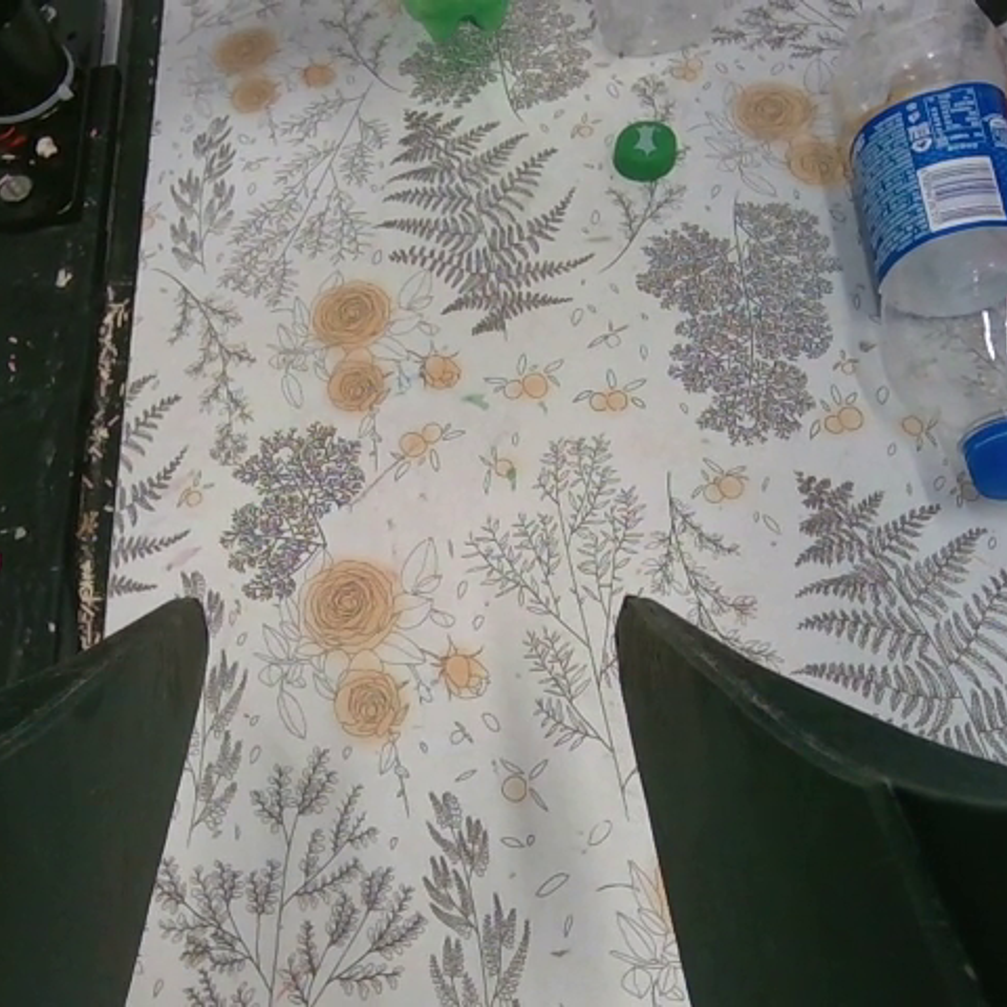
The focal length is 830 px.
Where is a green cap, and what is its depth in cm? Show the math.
Location: (649, 145)
Edge pixels: (615, 152), (676, 152)
Size in pixels = 676 - 615 = 61 px
Actual size ~ 2.9 cm
Distance from the camera = focal length * actual size / size in pixels = 830 * 2.9 / 61 = 39.5 cm
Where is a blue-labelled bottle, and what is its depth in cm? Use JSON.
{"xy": [978, 336], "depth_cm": 29.5}
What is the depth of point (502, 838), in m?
0.297
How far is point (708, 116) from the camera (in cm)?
41.8
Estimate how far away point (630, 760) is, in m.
0.302
